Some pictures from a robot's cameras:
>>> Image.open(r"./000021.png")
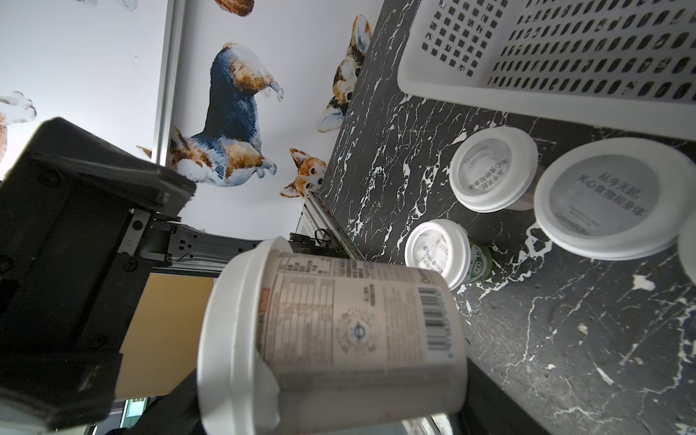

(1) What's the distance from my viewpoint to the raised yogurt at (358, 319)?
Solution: ~7.4 centimetres.
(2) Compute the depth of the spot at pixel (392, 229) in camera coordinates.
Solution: ~42.9 centimetres.
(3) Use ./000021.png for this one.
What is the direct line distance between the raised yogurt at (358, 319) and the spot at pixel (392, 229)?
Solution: ~36.7 centimetres.
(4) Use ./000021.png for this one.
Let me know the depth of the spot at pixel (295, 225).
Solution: ~85.1 centimetres.
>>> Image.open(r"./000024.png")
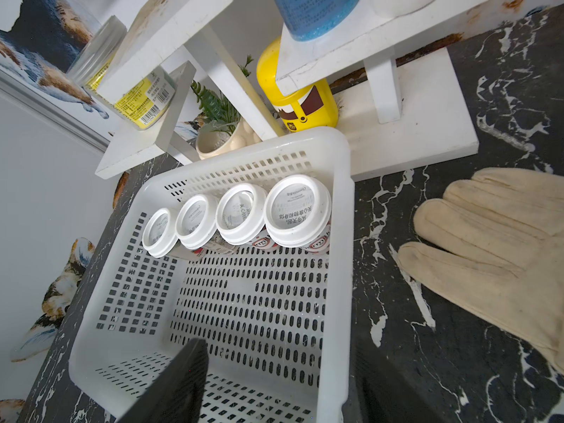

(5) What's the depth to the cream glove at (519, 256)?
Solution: ~19.4 centimetres.
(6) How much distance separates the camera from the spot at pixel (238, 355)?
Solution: ~29.0 centimetres.
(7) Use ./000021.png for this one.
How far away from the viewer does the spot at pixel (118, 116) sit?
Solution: ~56.6 centimetres.
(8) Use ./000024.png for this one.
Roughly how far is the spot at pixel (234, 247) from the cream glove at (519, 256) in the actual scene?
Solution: ~31.0 centimetres.
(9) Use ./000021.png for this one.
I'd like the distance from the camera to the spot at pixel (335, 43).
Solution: ~65.4 centimetres.
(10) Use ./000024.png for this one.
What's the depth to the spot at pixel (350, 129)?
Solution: ~32.9 centimetres.
